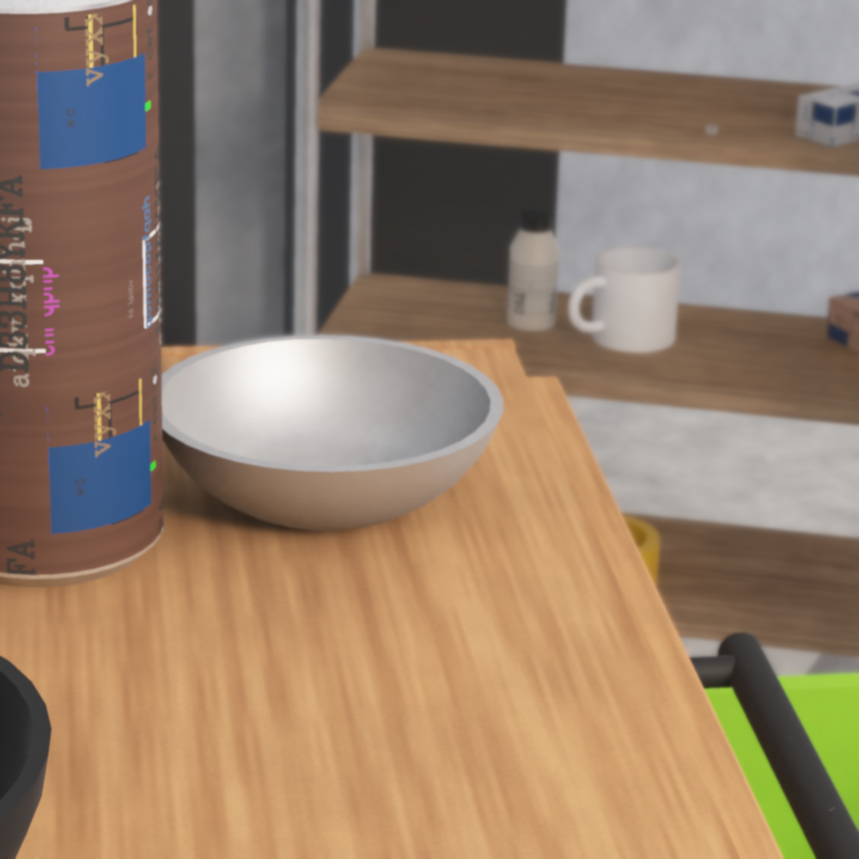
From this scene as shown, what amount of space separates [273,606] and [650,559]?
195.0 cm

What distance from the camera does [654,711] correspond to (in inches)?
21.45

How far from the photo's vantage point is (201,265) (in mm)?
3263

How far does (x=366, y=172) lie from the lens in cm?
261.0

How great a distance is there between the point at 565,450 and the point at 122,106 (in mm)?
179

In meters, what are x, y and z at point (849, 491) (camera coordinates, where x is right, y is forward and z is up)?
(0.525, 3.357, -0.078)

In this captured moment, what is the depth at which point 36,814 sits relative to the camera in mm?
502

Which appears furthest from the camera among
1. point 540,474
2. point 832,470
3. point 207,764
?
point 832,470

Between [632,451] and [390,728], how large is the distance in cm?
293.1

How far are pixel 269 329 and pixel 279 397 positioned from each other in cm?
270.2

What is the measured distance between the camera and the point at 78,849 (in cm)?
49.1

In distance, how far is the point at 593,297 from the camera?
261.2 cm

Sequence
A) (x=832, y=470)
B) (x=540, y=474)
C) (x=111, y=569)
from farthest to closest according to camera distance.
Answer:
(x=832, y=470), (x=540, y=474), (x=111, y=569)

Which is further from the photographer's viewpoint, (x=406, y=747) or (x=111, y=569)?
(x=111, y=569)

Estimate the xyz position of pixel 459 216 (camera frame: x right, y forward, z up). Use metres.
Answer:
(0.034, 3.065, 0.243)

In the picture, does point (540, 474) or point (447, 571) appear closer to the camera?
point (447, 571)

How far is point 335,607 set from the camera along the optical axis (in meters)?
0.583

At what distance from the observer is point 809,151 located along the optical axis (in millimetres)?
2299

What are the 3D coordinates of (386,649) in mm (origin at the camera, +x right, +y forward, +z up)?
(-9, 566, -46)

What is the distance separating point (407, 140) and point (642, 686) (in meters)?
2.467

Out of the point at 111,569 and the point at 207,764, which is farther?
the point at 111,569

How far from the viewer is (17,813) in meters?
0.434

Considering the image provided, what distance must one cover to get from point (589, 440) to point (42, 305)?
9.645 ft
